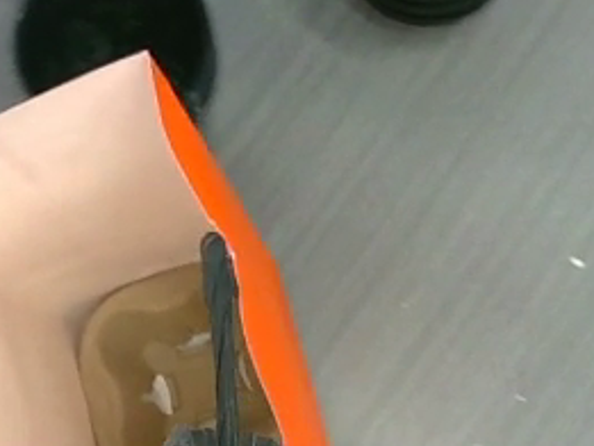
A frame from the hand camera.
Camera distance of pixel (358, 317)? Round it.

Around 49 cm.

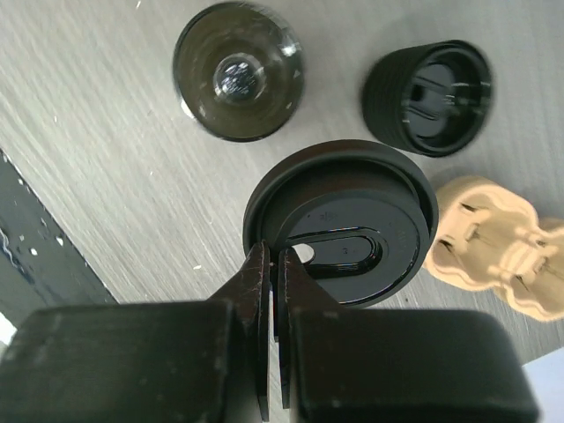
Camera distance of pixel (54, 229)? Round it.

Around 34 cm.

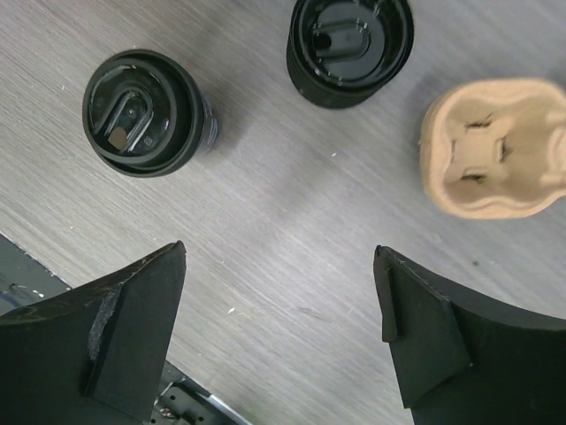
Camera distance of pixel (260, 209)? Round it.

Around 35 cm.

